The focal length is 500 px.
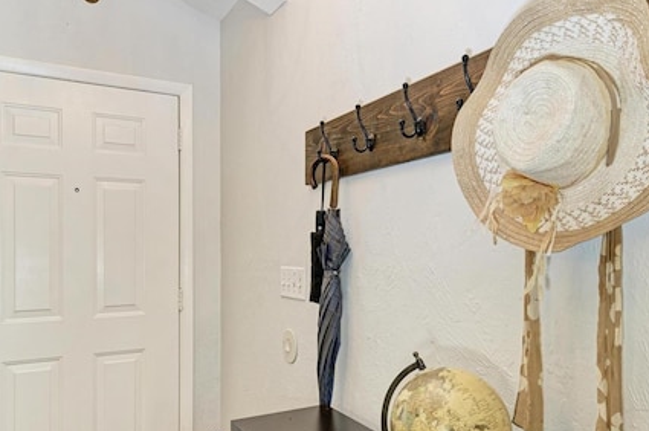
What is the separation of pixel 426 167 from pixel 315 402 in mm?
882

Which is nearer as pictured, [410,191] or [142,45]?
[410,191]

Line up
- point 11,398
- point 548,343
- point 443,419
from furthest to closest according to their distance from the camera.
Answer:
point 11,398 > point 548,343 > point 443,419

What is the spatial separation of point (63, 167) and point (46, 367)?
85 cm

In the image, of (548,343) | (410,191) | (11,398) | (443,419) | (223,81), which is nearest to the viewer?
(443,419)

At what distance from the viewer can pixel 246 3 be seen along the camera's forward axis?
7.23ft

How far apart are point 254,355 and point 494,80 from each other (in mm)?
1549

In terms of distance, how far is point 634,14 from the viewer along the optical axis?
68cm

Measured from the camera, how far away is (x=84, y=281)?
2.15 meters

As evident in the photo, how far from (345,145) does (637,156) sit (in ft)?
2.82

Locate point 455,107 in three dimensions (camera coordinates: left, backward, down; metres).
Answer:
(-0.27, -1.04, -0.22)

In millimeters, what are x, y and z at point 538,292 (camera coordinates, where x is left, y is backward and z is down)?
(-352, -827, 128)

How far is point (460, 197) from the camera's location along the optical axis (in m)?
1.04

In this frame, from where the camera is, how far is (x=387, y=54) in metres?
1.30

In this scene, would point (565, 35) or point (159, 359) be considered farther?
point (159, 359)

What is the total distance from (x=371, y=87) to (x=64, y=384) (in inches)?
70.1

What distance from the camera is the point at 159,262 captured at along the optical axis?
2314 millimetres

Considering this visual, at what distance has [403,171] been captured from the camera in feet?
3.99

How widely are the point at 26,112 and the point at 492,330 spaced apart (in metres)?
2.04

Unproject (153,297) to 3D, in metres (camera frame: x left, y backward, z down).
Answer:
(0.79, -2.29, 0.38)

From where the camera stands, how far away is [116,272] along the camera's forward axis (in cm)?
222

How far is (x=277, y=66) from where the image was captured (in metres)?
1.92

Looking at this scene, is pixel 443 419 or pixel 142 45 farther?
pixel 142 45
